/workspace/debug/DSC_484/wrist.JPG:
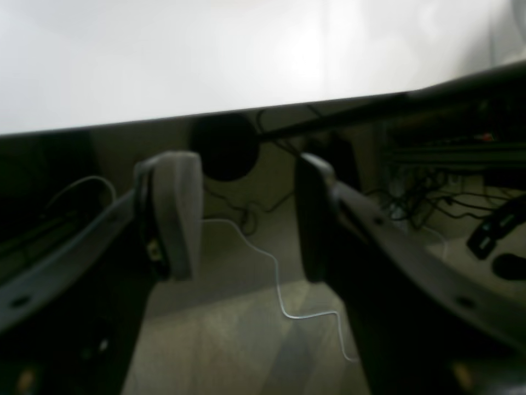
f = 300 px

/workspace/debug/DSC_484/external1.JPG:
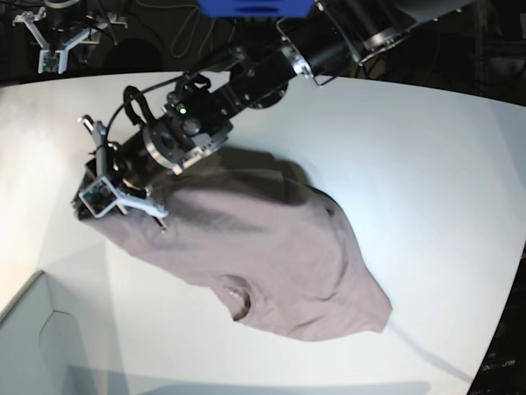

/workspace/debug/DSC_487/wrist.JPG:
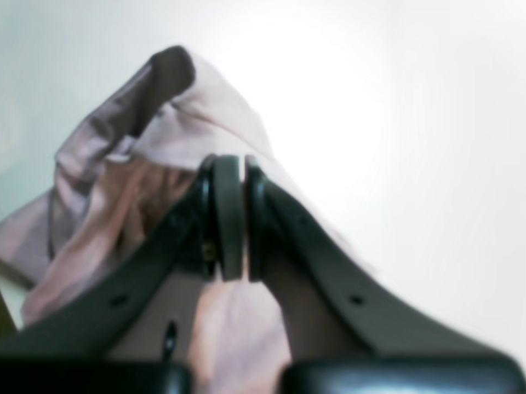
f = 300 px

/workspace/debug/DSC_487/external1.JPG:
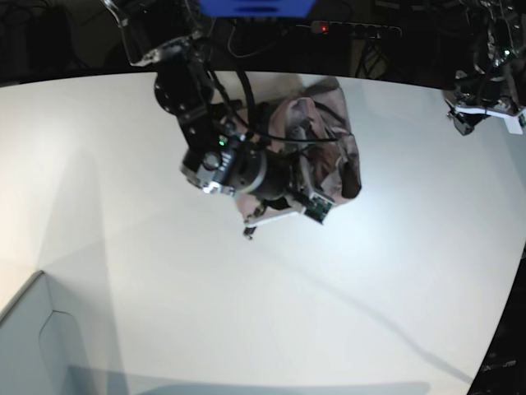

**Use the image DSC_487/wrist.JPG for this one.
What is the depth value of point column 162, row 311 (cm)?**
I'd estimate 6 centimetres.

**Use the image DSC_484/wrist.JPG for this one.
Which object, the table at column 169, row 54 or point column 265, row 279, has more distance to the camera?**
Point column 265, row 279 is further away.

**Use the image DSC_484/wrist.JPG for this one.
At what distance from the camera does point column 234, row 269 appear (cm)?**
The camera is 103 centimetres from point column 234, row 269.

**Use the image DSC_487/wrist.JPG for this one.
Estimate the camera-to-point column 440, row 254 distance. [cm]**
About 27 centimetres from the camera.

